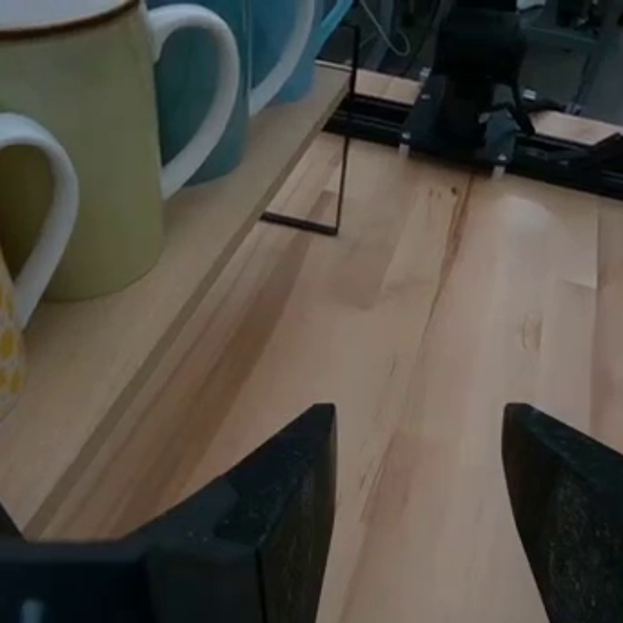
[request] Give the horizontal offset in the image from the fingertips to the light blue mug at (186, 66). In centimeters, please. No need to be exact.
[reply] left by 10 cm
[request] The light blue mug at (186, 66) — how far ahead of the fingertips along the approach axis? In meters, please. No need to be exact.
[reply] 0.19 m
